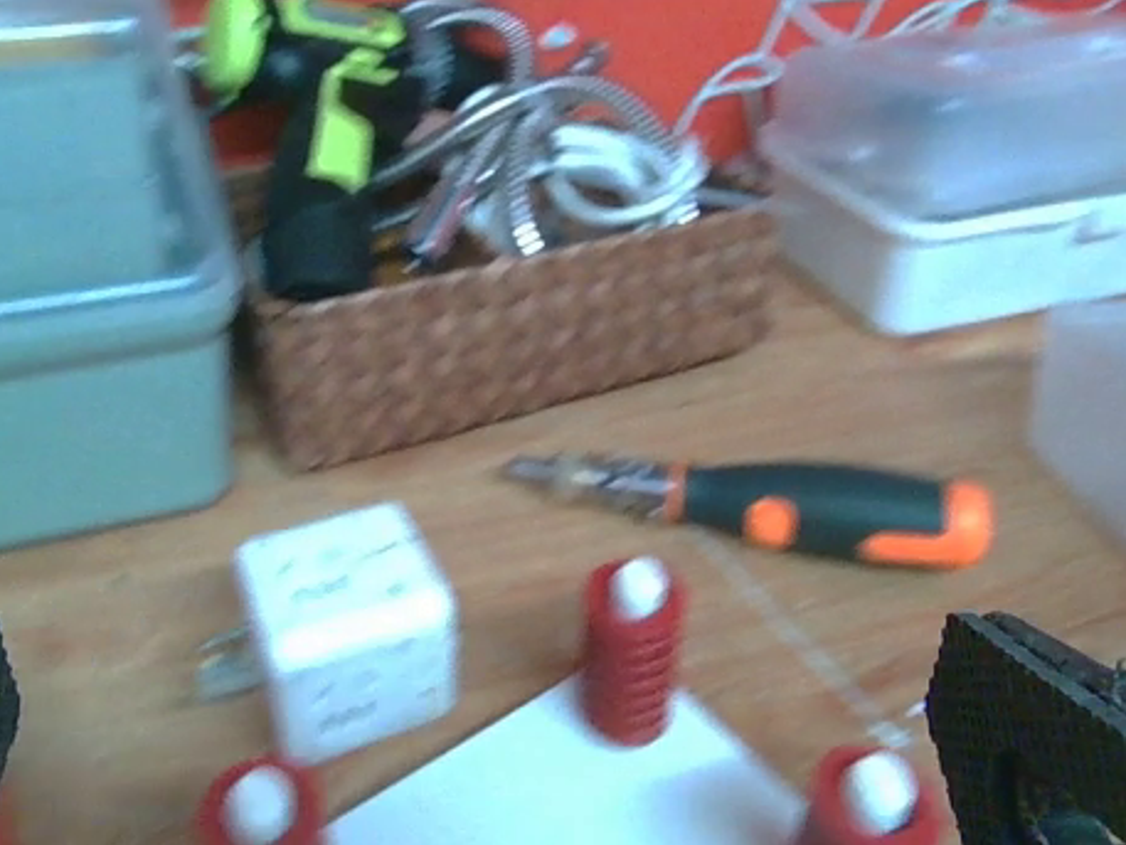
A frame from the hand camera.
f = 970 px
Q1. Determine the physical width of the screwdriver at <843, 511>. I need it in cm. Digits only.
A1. 2.9

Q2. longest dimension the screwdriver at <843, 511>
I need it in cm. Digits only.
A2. 19.1

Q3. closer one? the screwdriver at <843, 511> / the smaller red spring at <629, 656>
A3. smaller red spring

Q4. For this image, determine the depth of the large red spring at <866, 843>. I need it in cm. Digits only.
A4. 21.5

